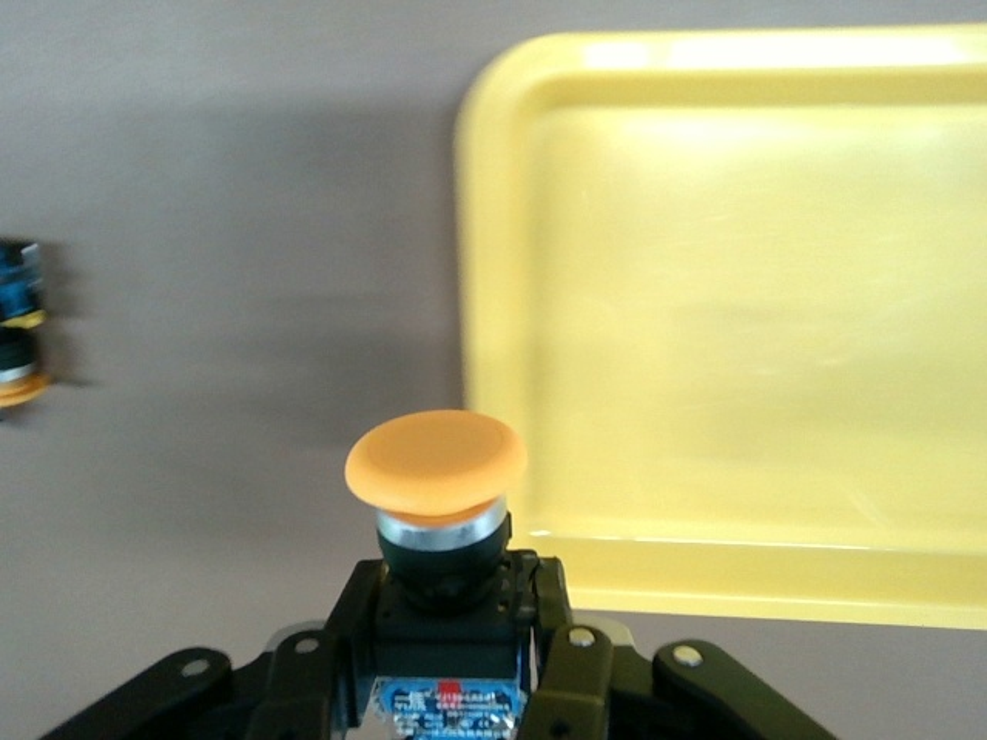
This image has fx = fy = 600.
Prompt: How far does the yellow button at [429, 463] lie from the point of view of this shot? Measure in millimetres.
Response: 123 millimetres

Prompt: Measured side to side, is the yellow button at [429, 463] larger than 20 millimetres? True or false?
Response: true

